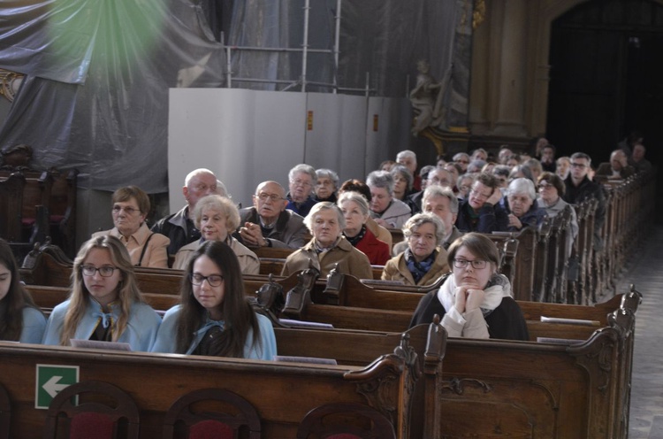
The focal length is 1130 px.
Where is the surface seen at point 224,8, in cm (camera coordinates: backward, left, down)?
(-1242, 118, -232)

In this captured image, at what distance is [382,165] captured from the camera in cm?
1184

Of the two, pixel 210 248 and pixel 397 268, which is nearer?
pixel 210 248

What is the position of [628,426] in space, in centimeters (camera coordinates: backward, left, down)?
(-638, -168, 117)

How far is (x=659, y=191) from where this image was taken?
20578 mm

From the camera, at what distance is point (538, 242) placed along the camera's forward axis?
8.16 m

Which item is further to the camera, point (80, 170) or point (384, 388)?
point (80, 170)

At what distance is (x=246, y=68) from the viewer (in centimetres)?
1187

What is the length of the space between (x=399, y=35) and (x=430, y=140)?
7.98 ft

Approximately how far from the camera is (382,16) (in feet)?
47.8

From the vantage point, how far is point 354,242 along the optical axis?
7074mm

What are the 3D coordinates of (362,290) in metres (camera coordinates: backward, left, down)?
(-5.72, -0.16, 0.36)

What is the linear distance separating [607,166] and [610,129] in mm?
3368

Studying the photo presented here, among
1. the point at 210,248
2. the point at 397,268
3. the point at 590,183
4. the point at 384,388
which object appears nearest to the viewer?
the point at 384,388

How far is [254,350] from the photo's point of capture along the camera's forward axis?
411 cm

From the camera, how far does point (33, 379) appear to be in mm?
3678

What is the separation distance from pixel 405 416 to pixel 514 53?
587 inches

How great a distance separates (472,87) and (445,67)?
4.24 ft

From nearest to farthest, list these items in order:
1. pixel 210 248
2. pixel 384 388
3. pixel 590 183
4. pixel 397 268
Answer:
1. pixel 384 388
2. pixel 210 248
3. pixel 397 268
4. pixel 590 183

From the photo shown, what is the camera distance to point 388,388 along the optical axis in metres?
3.45

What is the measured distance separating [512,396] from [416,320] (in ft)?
1.93

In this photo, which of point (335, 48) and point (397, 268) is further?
point (335, 48)

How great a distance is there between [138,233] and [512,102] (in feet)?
40.4
